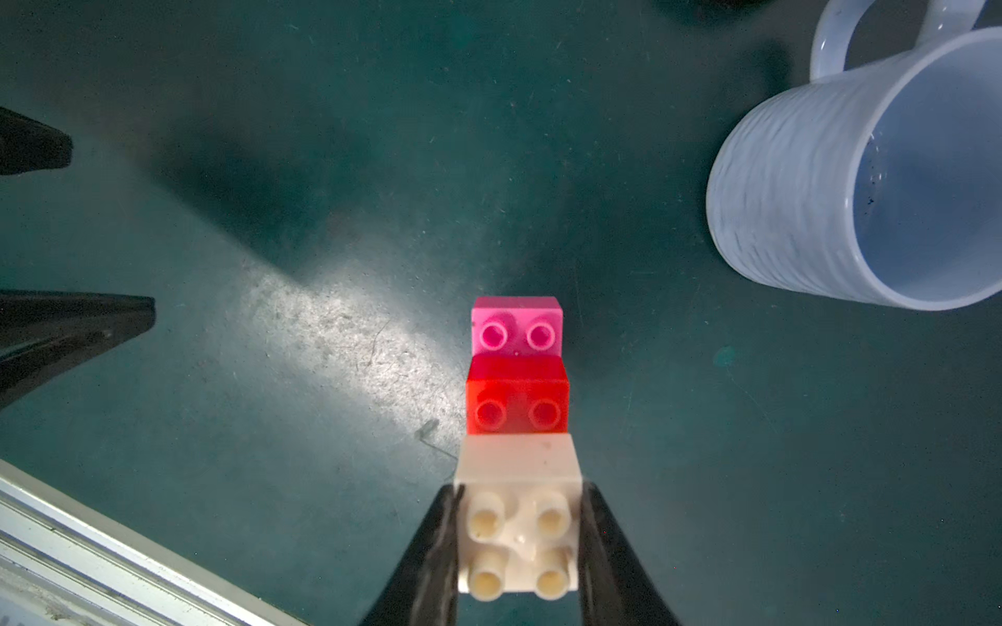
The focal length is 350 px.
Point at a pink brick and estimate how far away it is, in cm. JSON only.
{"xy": [516, 324], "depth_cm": 11.5}
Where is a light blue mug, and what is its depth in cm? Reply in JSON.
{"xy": [882, 190], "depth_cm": 19.7}
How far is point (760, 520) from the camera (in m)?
0.26
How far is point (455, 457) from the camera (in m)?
0.24
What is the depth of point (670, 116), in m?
0.20
